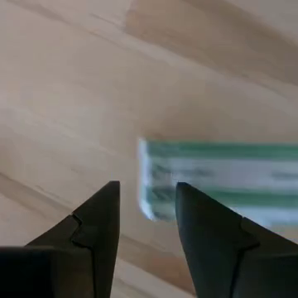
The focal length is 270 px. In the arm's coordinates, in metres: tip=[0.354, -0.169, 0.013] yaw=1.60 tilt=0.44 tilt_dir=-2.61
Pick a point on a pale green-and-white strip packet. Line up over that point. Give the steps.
Pale green-and-white strip packet: at (254, 184)
Spot straight below the gripper: (154, 196)
Gap right in the image: about 0.041 m
Gap up in the image: about 0.005 m
Image right, in the arm's axes = (cos(yaw), sin(yaw)) = (cos(1.60), sin(1.60)) = (-0.029, 1.000)
Image up, in the arm's axes = (-sin(yaw), cos(yaw)) = (-1.000, -0.029)
Move = gap right * image right + gap up * image up = 0.041 * (-0.029, 1.000) + 0.005 * (-1.000, -0.029) = (-0.006, 0.041) m
Goal = tip + move = (0.354, -0.169) + (-0.006, 0.041) = (0.348, -0.128) m
Distance to move = sqrt((-0.006)^2 + 0.041^2) = 0.041 m
Lined up already (within 0.02 m)? 0.041 >= 0.02, so no
